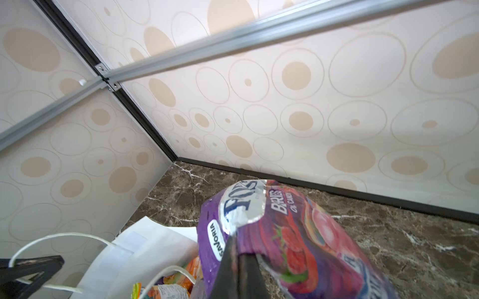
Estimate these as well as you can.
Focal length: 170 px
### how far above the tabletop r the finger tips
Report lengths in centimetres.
The drop is 38.4 centimetres.

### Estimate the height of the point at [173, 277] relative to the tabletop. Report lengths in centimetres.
It's 10.6 centimetres up.

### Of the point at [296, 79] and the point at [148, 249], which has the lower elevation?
The point at [148, 249] is lower.

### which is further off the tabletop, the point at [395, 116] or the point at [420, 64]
The point at [420, 64] is higher.

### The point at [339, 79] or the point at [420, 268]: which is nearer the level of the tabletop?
It's the point at [420, 268].

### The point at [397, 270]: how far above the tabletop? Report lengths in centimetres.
It's 0.0 centimetres up.

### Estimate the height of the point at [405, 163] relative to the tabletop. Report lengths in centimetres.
Its height is 10.4 centimetres.

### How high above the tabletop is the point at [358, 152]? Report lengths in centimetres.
Its height is 12.2 centimetres.

